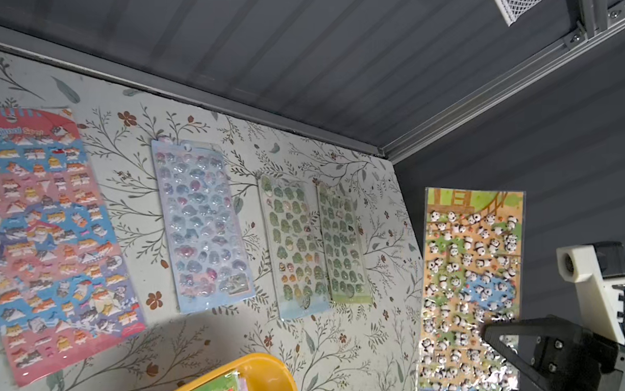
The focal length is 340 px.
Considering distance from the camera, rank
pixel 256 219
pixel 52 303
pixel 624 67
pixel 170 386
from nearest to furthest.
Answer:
pixel 52 303 → pixel 170 386 → pixel 256 219 → pixel 624 67

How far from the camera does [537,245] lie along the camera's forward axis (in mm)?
653

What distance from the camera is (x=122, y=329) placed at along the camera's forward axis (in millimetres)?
313

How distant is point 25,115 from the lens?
0.33 meters

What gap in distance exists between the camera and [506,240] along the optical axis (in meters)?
0.32

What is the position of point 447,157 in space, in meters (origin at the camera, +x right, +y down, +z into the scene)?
(0.317, -0.081, 0.791)

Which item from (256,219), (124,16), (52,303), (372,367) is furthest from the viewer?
(372,367)

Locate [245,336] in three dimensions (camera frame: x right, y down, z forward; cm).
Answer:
(-7.7, 15.5, 39.7)

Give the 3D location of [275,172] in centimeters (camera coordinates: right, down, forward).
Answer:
(-5.5, -3.1, 53.7)

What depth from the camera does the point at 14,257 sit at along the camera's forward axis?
285 mm

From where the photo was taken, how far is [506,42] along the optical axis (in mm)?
605

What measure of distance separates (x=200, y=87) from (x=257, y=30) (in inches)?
4.88

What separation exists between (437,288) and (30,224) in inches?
14.44

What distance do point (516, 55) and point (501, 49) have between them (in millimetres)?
54

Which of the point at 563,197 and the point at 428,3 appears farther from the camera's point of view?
the point at 563,197

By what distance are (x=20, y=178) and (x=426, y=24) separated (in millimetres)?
520

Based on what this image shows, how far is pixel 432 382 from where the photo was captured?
319 mm

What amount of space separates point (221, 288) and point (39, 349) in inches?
6.51

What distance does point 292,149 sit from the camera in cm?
58.9

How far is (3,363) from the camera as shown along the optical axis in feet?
0.84

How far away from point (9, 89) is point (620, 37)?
0.88 m

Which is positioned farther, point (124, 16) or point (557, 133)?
point (557, 133)

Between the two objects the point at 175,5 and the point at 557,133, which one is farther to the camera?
the point at 557,133
